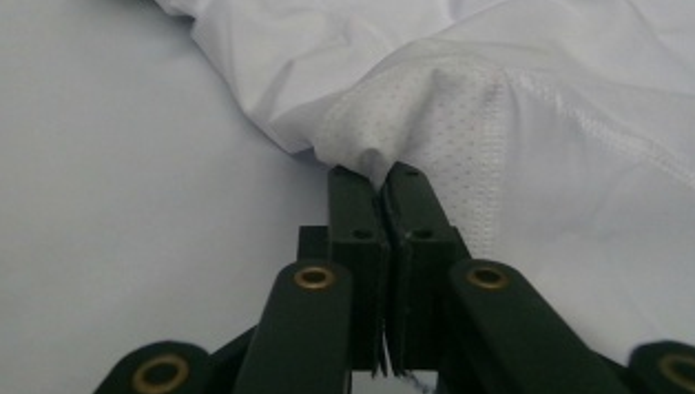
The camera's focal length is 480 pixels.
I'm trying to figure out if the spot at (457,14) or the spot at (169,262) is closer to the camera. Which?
The spot at (169,262).
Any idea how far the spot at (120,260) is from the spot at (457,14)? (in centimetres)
About 16.5 cm.
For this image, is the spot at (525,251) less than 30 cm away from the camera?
Yes.
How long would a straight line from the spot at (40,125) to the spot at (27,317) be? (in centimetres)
About 7.3 cm.
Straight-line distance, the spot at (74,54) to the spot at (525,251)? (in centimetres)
About 18.3 cm.
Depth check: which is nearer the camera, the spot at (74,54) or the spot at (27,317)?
The spot at (27,317).
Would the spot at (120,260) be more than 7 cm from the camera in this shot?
Yes.
